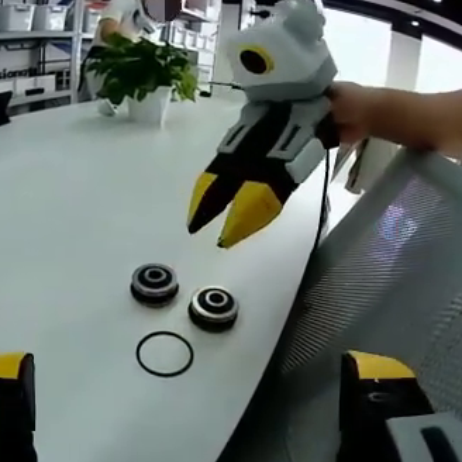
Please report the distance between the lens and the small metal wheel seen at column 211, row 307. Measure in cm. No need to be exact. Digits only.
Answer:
24
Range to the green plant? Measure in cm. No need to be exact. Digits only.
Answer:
81
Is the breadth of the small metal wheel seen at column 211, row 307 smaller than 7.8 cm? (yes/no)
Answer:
yes
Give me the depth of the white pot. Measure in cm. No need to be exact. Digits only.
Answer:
91
